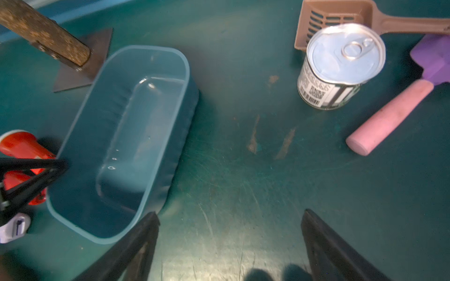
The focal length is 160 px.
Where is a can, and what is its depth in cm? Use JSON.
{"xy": [346, 49], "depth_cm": 18.0}
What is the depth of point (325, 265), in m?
0.079
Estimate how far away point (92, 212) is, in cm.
23.4
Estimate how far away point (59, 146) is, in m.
0.320
